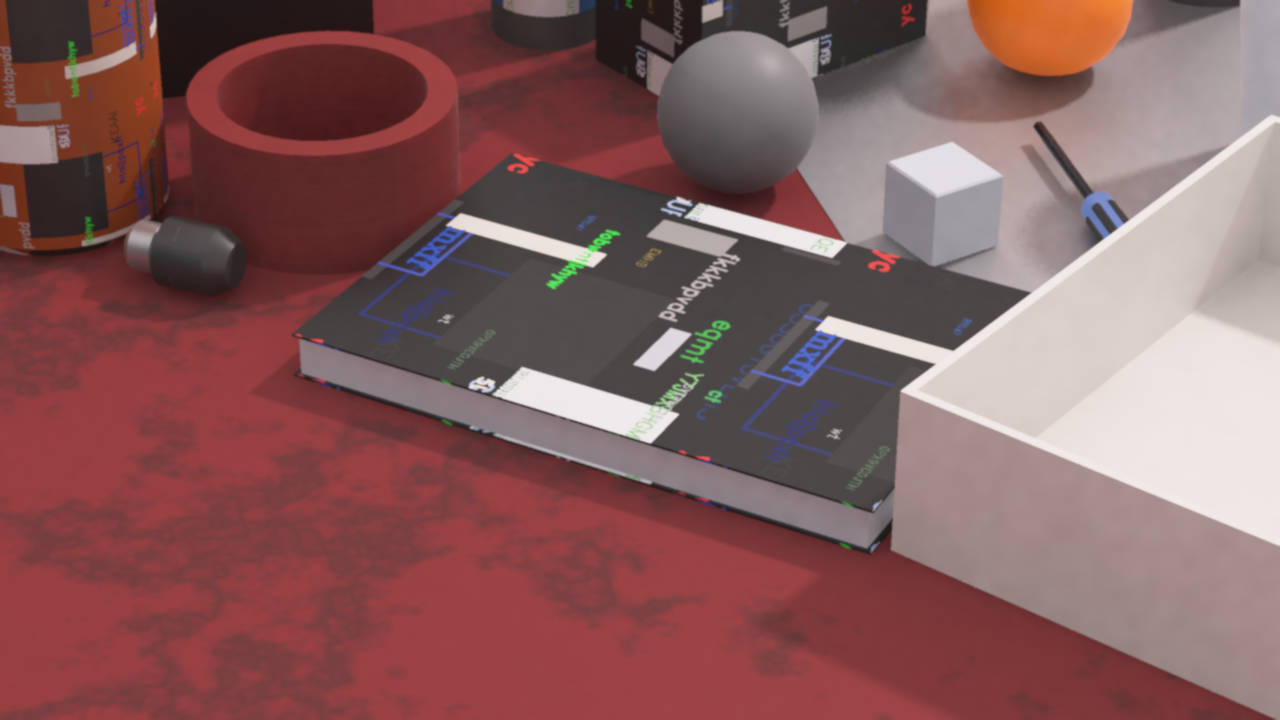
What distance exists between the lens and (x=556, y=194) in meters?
1.16

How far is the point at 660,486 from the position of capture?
3.382 ft

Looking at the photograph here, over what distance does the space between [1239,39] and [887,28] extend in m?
0.14

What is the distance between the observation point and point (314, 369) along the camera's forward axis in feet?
3.55

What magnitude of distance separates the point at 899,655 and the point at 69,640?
0.25 meters

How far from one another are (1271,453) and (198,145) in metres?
0.39

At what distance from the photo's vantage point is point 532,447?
3.443ft

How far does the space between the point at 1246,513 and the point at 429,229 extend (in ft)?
1.01

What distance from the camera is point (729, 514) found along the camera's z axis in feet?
3.35

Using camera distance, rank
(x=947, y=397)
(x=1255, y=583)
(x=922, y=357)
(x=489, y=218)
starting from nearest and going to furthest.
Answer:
1. (x=1255, y=583)
2. (x=947, y=397)
3. (x=922, y=357)
4. (x=489, y=218)

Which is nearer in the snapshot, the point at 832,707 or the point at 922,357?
the point at 832,707

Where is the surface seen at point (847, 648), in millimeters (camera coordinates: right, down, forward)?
(62, 86, 962)

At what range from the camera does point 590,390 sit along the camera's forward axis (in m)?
1.05

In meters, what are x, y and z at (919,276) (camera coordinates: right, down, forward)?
(0.096, -0.029, 1.113)

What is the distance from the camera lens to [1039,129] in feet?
4.01

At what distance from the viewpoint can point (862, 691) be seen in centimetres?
94.4

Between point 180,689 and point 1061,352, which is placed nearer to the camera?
point 180,689
